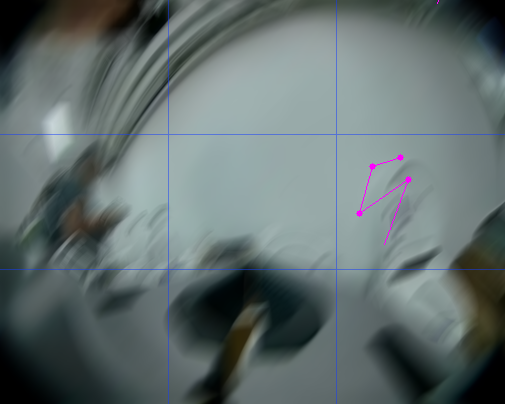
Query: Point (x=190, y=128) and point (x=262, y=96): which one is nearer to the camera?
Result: point (x=262, y=96)
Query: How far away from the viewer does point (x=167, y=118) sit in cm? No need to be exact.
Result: 117 centimeters
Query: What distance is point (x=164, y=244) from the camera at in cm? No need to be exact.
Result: 103 centimeters
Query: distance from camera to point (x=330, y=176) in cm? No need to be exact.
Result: 66 centimeters
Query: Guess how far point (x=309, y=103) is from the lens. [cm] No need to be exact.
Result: 62 centimeters
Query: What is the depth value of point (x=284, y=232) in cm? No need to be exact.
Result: 83 centimeters
